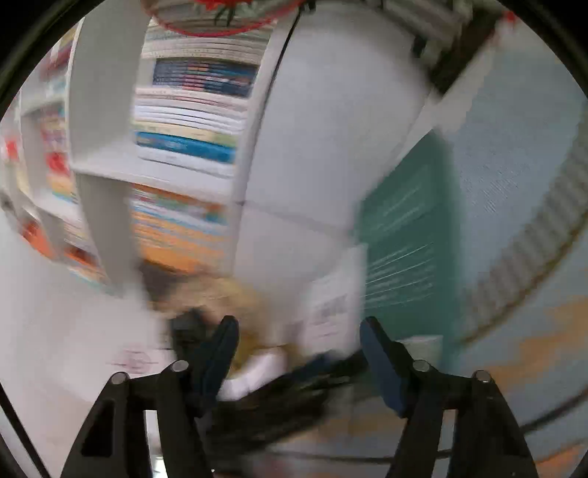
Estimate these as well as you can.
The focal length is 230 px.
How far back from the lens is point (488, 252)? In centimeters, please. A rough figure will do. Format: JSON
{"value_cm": 9}
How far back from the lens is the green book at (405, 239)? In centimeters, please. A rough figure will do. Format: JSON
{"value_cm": 17}
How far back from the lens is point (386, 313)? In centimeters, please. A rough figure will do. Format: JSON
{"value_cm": 16}
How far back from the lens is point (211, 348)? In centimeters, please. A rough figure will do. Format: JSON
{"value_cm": 8}
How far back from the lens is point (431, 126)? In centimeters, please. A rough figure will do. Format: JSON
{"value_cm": 17}
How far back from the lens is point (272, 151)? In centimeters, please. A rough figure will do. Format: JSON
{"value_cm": 27}
